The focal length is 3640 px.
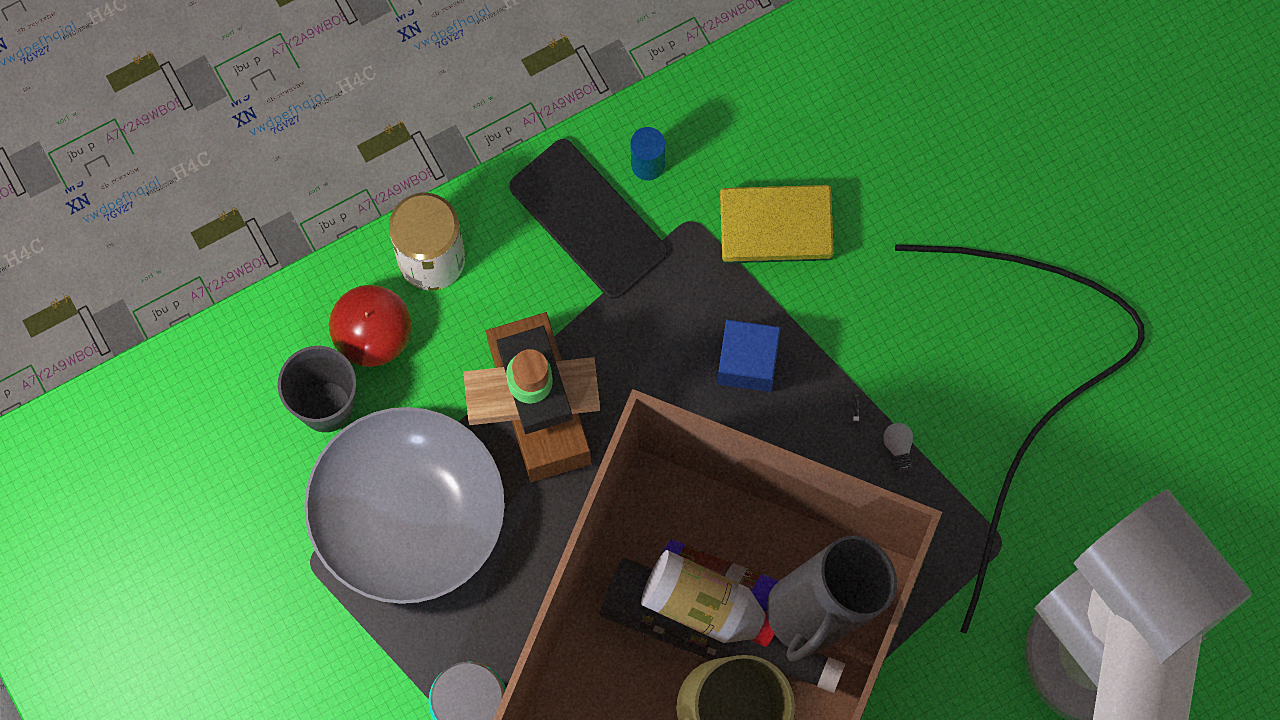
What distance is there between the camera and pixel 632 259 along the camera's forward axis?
353.3 cm

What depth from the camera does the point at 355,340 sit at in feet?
11.345

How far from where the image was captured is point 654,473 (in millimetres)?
3488

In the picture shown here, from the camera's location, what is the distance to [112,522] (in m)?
3.485

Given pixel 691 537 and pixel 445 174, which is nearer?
pixel 691 537

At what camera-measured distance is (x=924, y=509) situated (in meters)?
3.257

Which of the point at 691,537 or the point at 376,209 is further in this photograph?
the point at 376,209

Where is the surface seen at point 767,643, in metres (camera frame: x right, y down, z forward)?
(0.116, 0.258, 3.307)

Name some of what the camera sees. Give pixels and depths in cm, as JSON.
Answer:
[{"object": "cube", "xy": [748, 355], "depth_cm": 346.4}]

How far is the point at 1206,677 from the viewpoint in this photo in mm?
3442

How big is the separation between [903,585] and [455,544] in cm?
42.9

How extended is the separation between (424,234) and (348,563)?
32.1 cm

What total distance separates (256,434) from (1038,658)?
0.778 metres

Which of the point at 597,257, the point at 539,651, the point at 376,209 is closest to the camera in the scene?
the point at 539,651

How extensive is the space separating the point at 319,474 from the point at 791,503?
449 mm

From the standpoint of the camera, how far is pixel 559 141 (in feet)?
11.686

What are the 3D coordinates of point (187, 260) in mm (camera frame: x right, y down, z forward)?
(-538, -118, 4321)

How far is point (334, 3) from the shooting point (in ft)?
14.424
